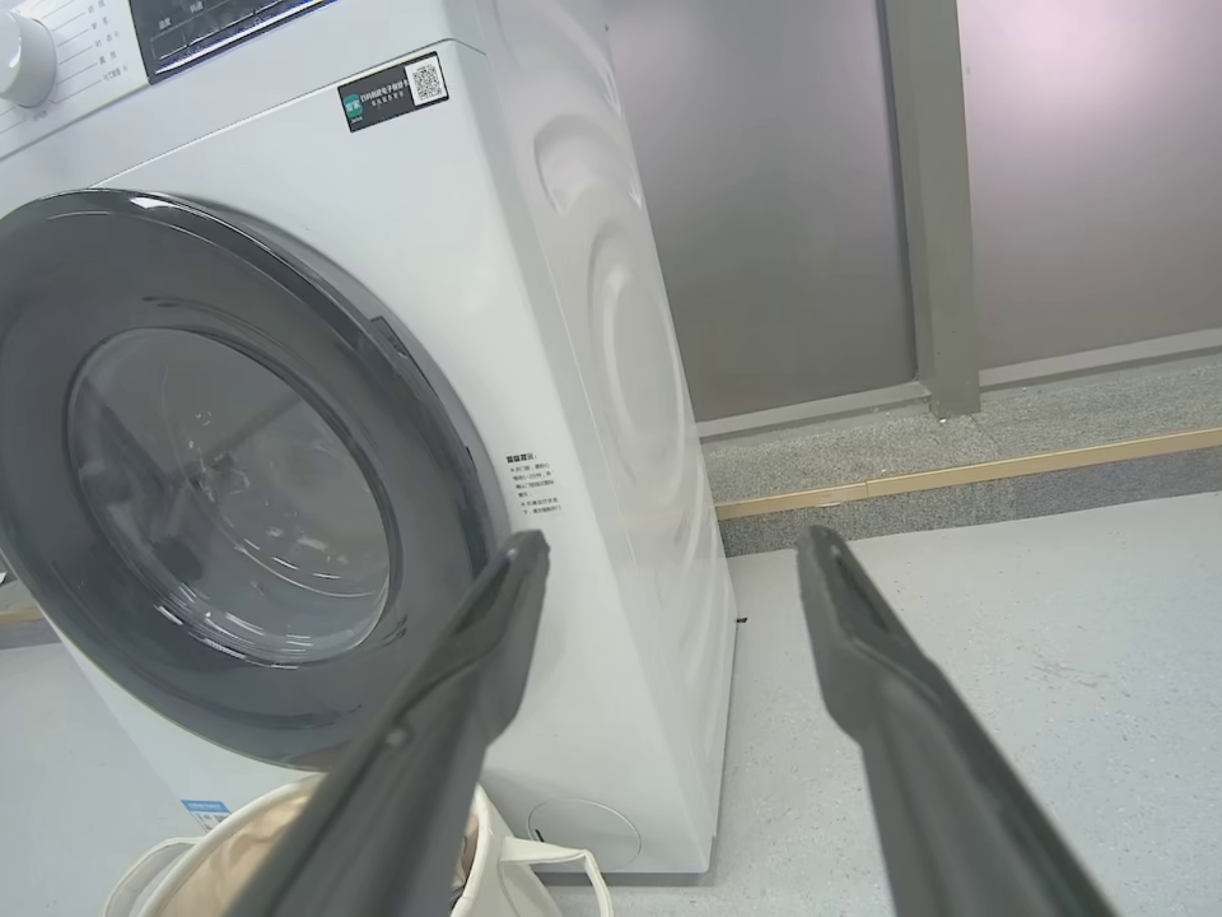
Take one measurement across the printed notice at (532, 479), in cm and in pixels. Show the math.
Real span ~ 4.7 cm
Edges: (525, 452), (541, 514)
Apparent span = sqrt((541 - 525)**2 + (514 - 452)**2) = 64 px
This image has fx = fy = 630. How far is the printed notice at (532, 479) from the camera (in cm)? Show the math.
Depth = focal length * real span / apparent span = 630 * 4.7 / 64 = 46.3 cm
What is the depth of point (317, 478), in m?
0.494
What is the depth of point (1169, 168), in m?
1.095
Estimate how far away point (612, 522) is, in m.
0.489
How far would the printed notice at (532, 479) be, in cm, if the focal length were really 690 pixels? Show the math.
Depth = focal length * real span / apparent span = 690 * 4.7 / 64 = 50.7 cm
